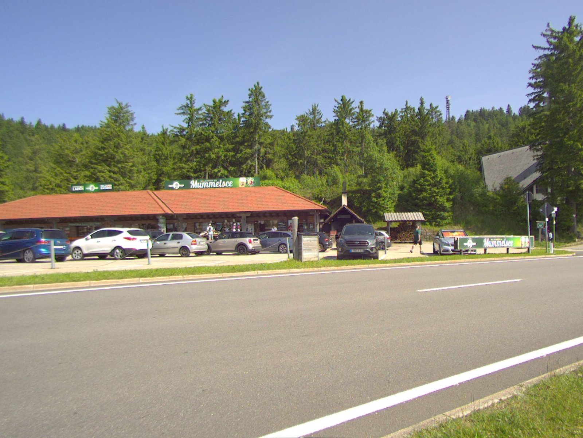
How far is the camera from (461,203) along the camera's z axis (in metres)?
38.2

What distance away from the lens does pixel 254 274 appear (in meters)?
9.54

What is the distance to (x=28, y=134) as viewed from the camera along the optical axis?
67568 millimetres

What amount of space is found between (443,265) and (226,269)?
7.21m

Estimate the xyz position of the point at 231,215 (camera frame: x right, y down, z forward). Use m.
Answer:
(-6.18, -0.34, 37.53)

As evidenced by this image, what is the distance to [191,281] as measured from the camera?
864 centimetres

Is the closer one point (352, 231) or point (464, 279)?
point (464, 279)

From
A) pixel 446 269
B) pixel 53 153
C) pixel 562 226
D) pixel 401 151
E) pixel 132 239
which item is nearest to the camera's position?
pixel 446 269

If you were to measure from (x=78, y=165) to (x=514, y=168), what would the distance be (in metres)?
73.8

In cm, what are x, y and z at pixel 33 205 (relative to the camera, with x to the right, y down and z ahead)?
(-2747, -134, 3996)

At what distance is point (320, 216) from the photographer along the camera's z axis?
3879cm

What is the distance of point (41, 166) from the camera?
194 feet

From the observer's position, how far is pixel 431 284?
27.2 feet

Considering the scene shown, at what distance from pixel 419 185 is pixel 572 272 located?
27341 millimetres

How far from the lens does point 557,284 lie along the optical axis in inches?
338

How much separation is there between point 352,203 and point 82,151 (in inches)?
1820

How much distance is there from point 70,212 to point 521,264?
38.5m

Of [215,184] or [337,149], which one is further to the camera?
[337,149]

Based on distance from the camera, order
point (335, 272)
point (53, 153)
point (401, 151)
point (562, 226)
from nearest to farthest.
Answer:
point (335, 272), point (562, 226), point (53, 153), point (401, 151)

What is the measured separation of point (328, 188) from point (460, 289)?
38.8 metres

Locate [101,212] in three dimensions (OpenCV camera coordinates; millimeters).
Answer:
(-18289, -634, 35707)

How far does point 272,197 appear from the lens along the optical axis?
35923 mm

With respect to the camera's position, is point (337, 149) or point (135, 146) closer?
point (337, 149)
